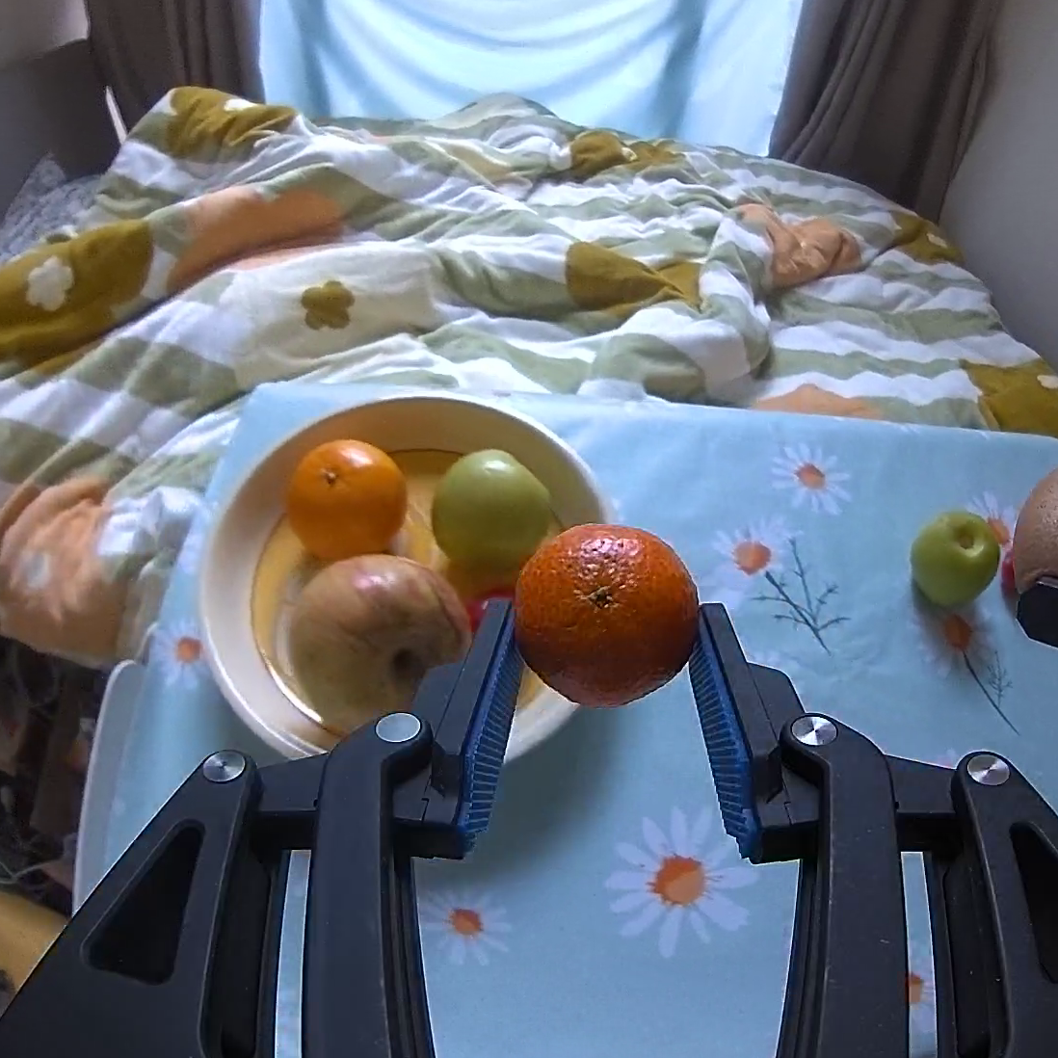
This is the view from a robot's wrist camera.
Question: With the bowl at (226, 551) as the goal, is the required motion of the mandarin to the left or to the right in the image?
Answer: Left

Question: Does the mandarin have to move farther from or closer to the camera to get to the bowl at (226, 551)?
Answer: Farther

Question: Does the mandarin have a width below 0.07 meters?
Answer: Yep

